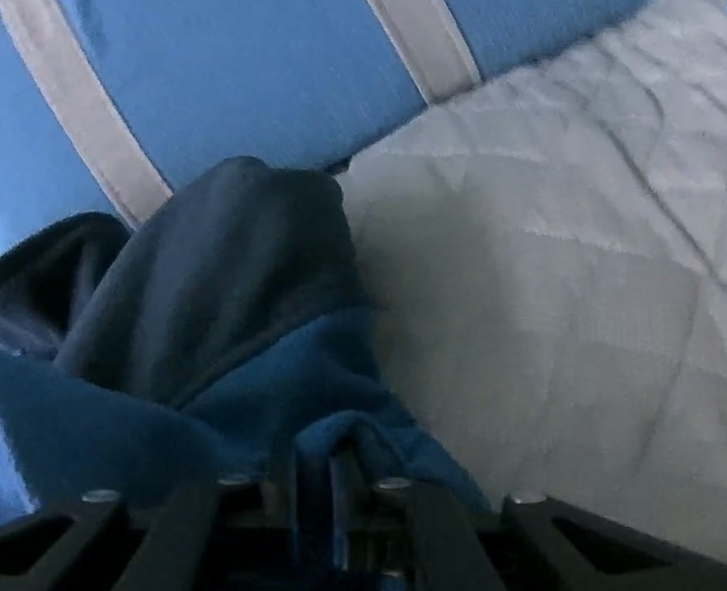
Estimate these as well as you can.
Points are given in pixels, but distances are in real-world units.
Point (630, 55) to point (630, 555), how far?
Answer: roughly 33.4 centimeters
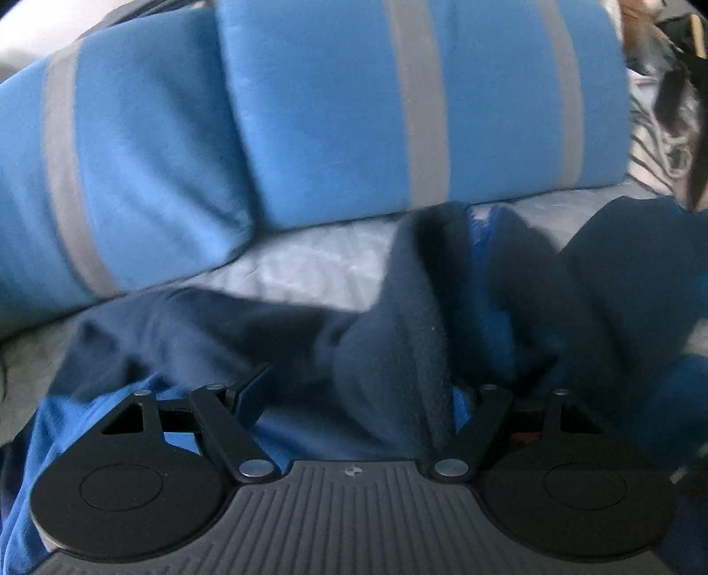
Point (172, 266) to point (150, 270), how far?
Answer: roughly 2.7 centimeters
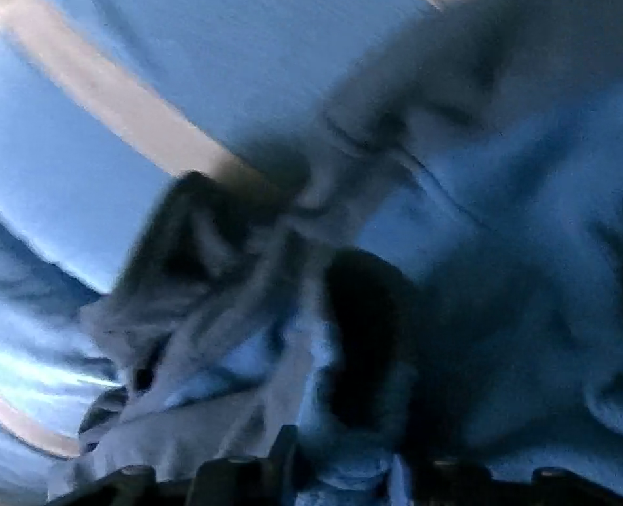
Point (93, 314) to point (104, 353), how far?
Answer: roughly 6.6 centimeters
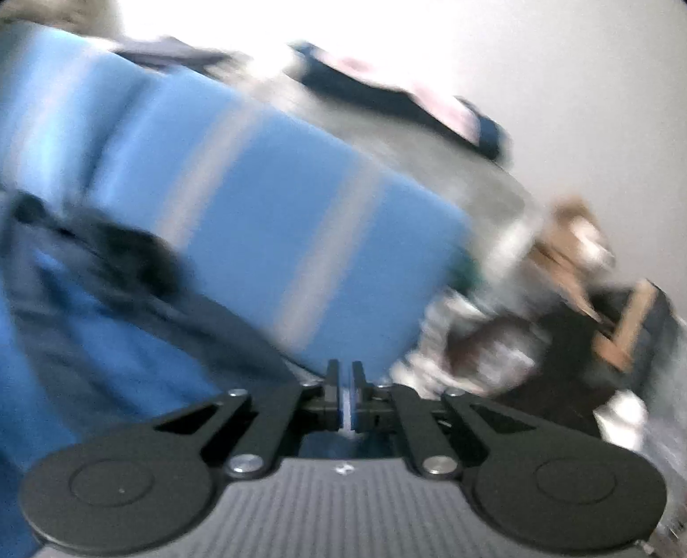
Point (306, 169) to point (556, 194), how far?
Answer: roughly 69.2 centimeters
